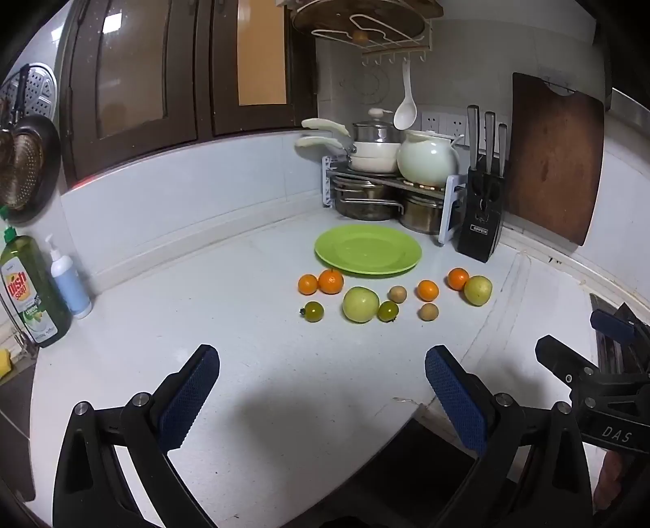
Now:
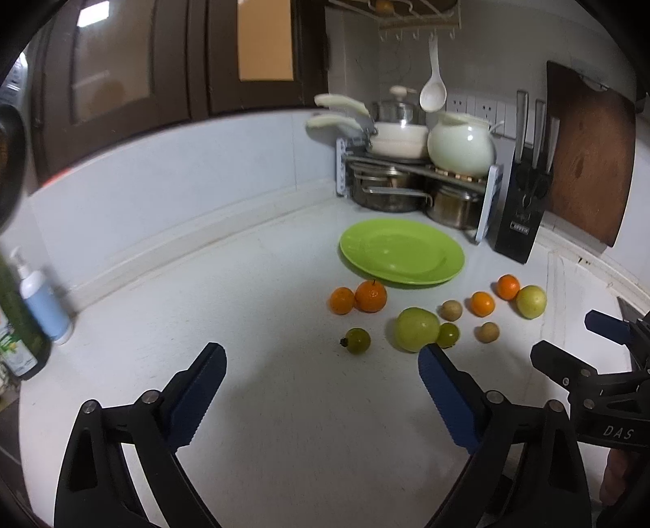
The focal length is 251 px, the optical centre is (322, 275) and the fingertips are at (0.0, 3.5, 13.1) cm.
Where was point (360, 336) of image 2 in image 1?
[315, 307]
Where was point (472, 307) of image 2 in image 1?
[418, 293]
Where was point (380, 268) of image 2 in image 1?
[346, 263]
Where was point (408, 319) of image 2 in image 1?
[351, 294]
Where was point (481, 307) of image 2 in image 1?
[424, 292]
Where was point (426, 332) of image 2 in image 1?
[364, 305]
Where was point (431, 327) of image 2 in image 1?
[369, 302]
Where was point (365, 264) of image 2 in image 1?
[332, 259]
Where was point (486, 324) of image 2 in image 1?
[425, 305]
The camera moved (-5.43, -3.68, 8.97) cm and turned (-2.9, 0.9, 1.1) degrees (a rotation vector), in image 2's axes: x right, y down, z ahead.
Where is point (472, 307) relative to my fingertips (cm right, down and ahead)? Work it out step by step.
Same point in image 1: (418, 293)
Lens distortion: too large to triangulate
Estimated depth ≈ 29.2 cm
Right of the camera ≈ 20.2 cm
Down from the camera ≈ 4.3 cm
Offset = (right, down, depth) - fingertips = (20.2, 4.3, 29.2) - (0.0, 3.5, 13.1) = (20.2, 0.8, 16.1) cm
Would the fingertips close on that exact spot? no
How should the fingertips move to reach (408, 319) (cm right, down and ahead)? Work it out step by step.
Same point in image 1: (351, 294)
Lens distortion: too large to triangulate
Estimated depth ≈ 24.4 cm
Right of the camera ≈ 8.9 cm
Down from the camera ≈ 4.5 cm
Offset = (right, down, depth) - fingertips = (8.9, 4.5, 24.4) - (0.0, 3.5, 13.1) = (8.9, 1.0, 11.3) cm
Would the fingertips close on that exact spot? no
